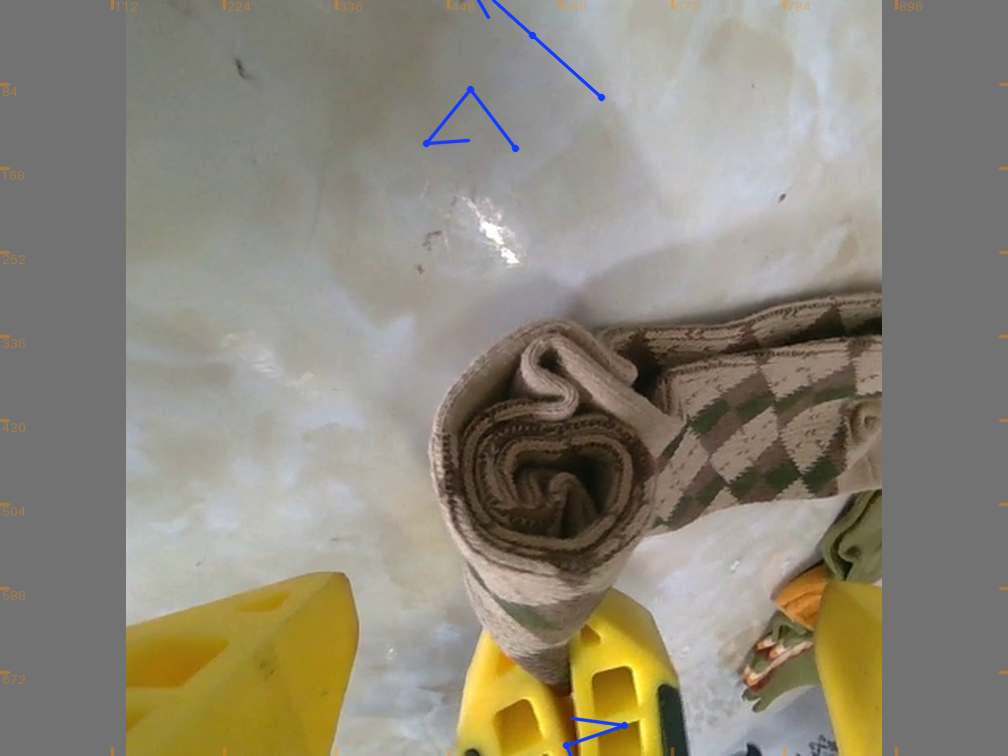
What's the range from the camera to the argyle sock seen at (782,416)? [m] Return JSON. {"result_m": 0.182}
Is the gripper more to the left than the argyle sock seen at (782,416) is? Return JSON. {"result": true}
